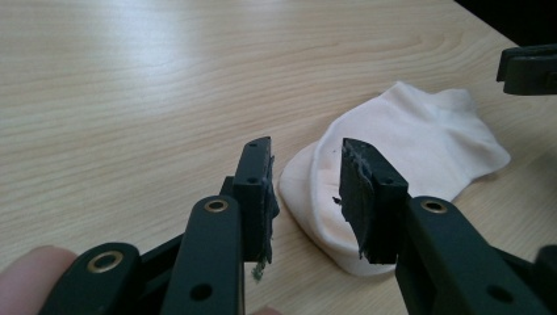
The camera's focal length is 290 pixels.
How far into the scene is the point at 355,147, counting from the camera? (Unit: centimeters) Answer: About 9.6 cm from the camera.
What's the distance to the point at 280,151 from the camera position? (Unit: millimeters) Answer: Roughly 174 mm.
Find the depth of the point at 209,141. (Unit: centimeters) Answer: I'd say 16.4 cm.
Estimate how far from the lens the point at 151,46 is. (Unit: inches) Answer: 7.8 in.
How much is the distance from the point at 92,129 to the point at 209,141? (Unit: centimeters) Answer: My estimate is 6.0 cm.
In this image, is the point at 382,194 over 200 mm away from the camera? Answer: no
